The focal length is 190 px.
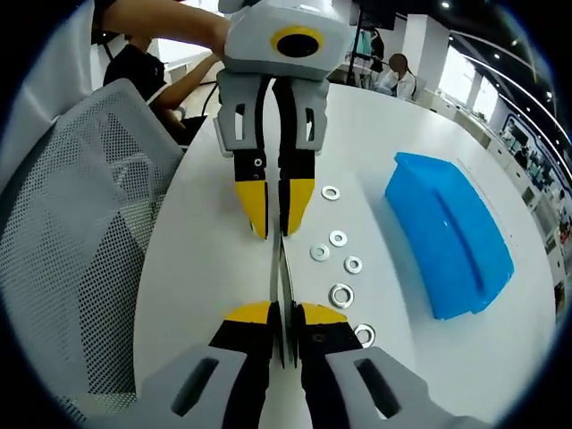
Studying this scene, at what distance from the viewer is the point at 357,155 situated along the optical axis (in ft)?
0.803

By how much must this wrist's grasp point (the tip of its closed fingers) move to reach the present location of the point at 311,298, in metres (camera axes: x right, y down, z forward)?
(0.013, -0.004, 0.002)

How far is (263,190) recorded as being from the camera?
5.18 inches

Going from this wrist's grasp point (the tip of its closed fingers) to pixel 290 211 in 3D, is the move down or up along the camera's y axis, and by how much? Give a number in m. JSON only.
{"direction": "up", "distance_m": 0.067}

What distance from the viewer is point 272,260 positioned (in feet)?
0.474

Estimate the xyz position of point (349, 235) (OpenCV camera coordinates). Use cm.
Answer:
(5.4, 1.5, 16.3)

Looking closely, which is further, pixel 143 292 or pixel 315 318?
pixel 143 292

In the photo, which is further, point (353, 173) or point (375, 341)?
point (353, 173)

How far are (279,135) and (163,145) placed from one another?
0.171 metres

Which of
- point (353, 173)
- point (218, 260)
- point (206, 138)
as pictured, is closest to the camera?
point (218, 260)

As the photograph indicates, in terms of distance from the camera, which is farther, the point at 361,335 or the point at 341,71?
the point at 341,71

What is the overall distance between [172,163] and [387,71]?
8.781 ft

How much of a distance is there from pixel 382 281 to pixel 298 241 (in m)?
0.080

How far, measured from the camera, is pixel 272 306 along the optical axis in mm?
106

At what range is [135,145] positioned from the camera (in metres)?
0.167

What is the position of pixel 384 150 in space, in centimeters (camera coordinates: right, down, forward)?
(15.7, -11.1, 26.5)

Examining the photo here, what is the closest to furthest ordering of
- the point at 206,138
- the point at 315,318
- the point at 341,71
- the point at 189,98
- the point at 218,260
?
the point at 315,318
the point at 218,260
the point at 206,138
the point at 341,71
the point at 189,98

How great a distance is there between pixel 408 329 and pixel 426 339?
0.024 metres

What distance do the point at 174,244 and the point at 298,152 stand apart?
0.131 meters

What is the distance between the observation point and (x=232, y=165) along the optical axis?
8.41 inches

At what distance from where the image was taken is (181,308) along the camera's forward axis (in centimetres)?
11.3

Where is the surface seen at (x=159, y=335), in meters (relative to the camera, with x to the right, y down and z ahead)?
(-0.096, 0.088, 0.096)

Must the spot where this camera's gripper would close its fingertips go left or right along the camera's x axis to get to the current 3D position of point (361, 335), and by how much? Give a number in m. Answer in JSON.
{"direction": "right", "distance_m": 0.049}

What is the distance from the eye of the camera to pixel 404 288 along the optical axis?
132 mm

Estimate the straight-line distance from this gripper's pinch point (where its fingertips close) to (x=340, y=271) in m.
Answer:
0.046

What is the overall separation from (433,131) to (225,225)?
1.967 feet

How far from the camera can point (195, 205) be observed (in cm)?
17.4
